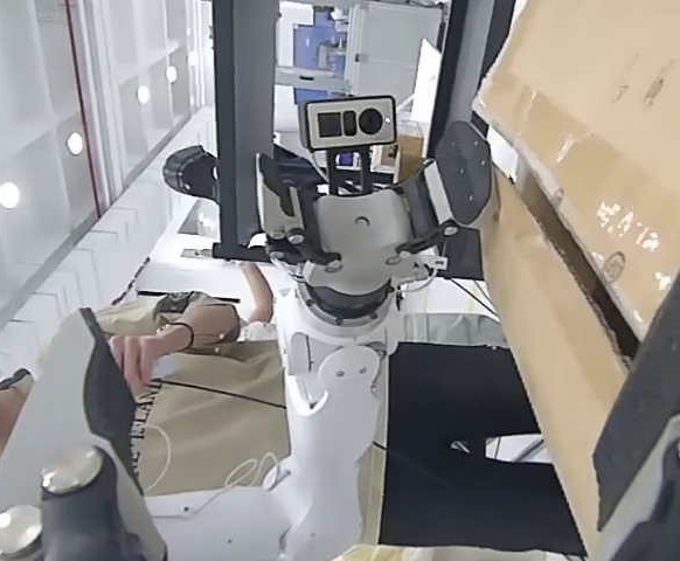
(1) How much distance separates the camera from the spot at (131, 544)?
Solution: About 7.5 centimeters
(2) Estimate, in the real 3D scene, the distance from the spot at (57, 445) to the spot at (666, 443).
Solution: About 8.8 centimeters
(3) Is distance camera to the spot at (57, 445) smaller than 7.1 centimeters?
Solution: No
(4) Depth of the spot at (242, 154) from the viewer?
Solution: About 75.7 centimeters
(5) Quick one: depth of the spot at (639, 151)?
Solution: About 16.8 centimeters
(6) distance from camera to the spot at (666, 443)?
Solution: About 7.6 centimeters
